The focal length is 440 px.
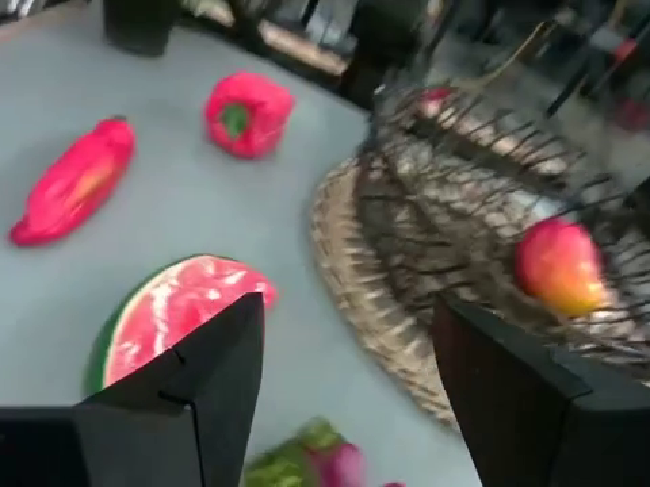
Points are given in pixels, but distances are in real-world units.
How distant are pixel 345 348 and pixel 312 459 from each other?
110 millimetres

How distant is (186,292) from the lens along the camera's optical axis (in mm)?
252

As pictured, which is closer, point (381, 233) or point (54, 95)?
point (381, 233)

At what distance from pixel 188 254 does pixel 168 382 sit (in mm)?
259

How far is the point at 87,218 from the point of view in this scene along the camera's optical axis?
0.956 ft

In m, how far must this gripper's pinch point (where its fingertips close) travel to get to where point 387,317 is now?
0.236

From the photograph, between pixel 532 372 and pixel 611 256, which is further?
pixel 611 256

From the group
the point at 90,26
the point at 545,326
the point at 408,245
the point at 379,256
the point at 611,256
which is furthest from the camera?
the point at 611,256

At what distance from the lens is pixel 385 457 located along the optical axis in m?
0.262

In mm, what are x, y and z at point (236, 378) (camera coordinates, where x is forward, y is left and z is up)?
(79, 16, -24)

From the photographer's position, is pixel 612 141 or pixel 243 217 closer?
pixel 243 217

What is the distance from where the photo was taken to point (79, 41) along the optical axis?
17.83 inches

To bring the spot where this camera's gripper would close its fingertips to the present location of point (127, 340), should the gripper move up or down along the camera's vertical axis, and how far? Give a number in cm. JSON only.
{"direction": "down", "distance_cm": 3.0}

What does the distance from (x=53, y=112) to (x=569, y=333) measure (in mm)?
412

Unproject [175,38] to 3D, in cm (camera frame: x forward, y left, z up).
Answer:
(53.5, 18.4, 25.2)

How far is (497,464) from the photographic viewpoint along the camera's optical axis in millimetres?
78

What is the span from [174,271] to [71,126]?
0.197m

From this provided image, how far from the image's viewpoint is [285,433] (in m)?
0.249

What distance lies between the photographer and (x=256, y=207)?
1.233 feet

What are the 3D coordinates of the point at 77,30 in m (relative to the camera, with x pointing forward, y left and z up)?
(0.467, 0.267, 0.230)

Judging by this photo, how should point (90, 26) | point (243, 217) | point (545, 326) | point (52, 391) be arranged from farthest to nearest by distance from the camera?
point (90, 26) > point (243, 217) > point (545, 326) > point (52, 391)

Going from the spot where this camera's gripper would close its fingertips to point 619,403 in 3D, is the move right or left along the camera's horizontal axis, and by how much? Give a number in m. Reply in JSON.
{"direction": "right", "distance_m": 0.030}

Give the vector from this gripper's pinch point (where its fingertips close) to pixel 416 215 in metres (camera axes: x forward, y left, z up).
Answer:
(0.159, -0.047, 0.035)

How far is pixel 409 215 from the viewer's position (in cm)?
27.4

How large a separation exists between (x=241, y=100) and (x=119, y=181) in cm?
12.5

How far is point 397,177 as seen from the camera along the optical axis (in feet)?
0.909

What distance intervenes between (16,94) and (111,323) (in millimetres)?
262
